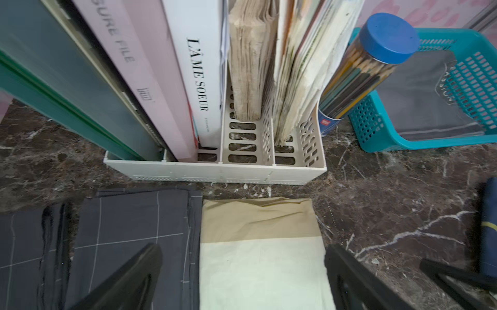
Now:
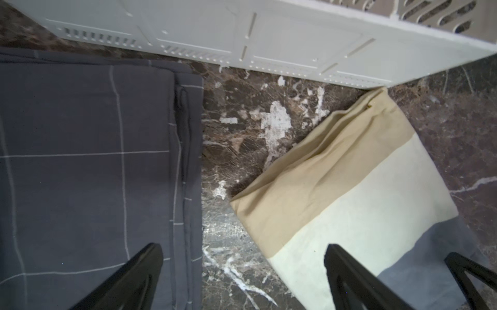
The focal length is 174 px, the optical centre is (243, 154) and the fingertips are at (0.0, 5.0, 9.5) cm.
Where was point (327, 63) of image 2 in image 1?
[263, 177]
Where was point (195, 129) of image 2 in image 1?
[197, 219]
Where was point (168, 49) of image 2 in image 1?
[185, 179]
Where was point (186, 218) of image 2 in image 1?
[191, 277]
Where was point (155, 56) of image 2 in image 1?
[178, 182]
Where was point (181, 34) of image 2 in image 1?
[191, 174]
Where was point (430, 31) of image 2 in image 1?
[292, 167]
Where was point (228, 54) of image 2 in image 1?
[214, 178]
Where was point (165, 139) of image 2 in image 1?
[181, 227]
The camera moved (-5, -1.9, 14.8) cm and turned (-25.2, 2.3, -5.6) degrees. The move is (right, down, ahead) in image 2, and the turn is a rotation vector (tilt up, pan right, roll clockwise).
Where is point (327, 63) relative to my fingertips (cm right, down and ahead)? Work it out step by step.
Match in image 1: (263, 177)
Lens distortion: small
With the camera's turn undone = (263, 177) rotated by (25.2, -2.3, 5.6) degrees = (258, 100)
Parallax in x = 258 − 327 = -69 px
Pixels from centre = 258 − 243 = 15 px
Depth = (focal length × move right − pixels from centre × move ahead) / parallax = (174 × (-5) − 15 × 14.8) / (-69) = (-870 − 222) / (-69) = -1092 / (-69) = 15.8 cm
Right of the camera ≈ 7.6 cm
Down from the camera ≈ -7.7 cm
Offset = (right, down, depth) − fingertips = (7.6, -7.7, 15.8) − (0.0, 5.0, 9.5) = (7.6, -12.7, 6.3) cm
Is that point where the fingertips would close? no
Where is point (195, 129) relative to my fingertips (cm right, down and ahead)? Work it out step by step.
Match in image 1: (197, 219)
Lens distortion: small
With the camera's turn undone = (197, 219) rotated by (25.2, -2.3, 5.6) degrees = (190, 135)
Parallax in y = 135 − 129 = 6 px, too small to triangulate
Depth ≈ 16.6 cm
Right of the camera ≈ -4.6 cm
Down from the camera ≈ -2.2 cm
Offset = (right, down, depth) − fingertips = (-4.6, -2.2, 16.6) − (0.0, 5.0, 9.5) = (-4.6, -7.2, 7.1) cm
Is that point where the fingertips would close? no
